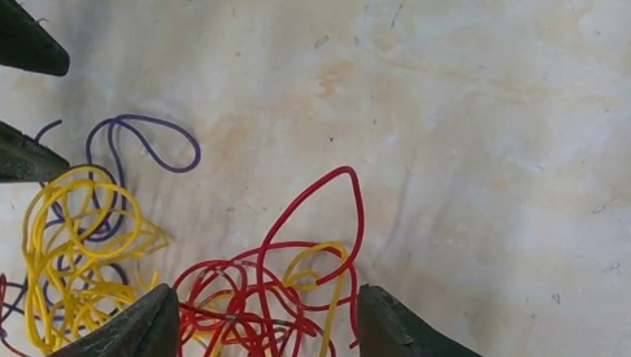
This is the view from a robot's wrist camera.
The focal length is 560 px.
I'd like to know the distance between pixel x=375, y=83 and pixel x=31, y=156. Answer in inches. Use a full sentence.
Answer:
The Euclidean distance from pixel x=375, y=83 to pixel x=31, y=156 measures 5.1 in.
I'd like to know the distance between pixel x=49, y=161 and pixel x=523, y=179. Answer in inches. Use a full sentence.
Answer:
The Euclidean distance from pixel x=49, y=161 to pixel x=523, y=179 measures 6.7 in.
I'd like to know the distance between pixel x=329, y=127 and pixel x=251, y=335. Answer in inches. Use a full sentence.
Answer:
The Euclidean distance from pixel x=329, y=127 to pixel x=251, y=335 measures 3.2 in.
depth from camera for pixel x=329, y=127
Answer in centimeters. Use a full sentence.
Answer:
Pixel x=329, y=127 appears at a camera distance of 20.6 cm.
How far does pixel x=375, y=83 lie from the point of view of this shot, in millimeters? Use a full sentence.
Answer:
Seen from the camera, pixel x=375, y=83 lies at a depth of 202 mm.
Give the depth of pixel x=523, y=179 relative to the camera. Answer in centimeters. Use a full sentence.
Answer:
From the lens, pixel x=523, y=179 is about 18.1 cm away.
